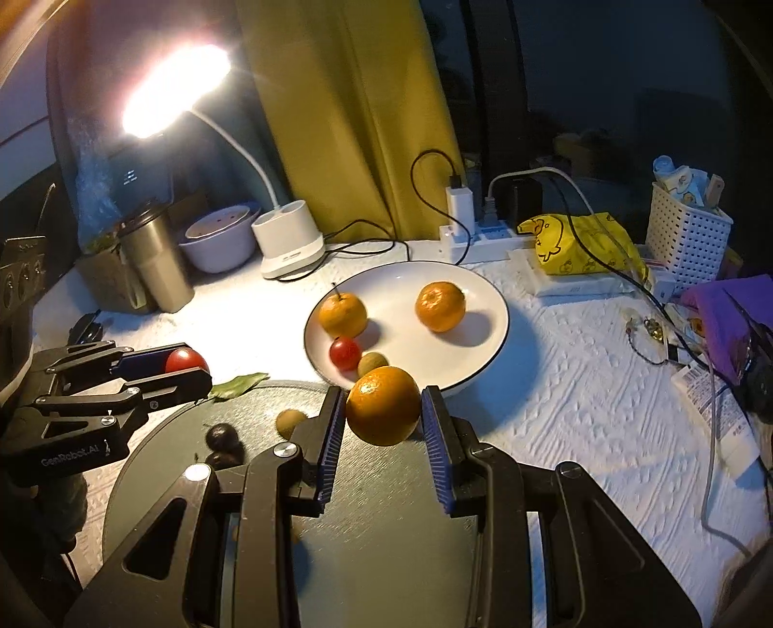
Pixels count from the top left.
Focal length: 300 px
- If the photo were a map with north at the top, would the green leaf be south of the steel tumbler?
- Yes
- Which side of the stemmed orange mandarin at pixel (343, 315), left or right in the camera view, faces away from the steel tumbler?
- Right
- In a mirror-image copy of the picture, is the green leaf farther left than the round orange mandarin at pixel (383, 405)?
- No
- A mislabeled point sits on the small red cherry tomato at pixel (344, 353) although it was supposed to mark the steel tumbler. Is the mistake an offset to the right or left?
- Right
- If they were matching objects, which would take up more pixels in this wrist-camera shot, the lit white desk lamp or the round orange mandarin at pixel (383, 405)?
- The round orange mandarin
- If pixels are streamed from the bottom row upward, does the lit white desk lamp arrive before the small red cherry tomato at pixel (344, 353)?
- No
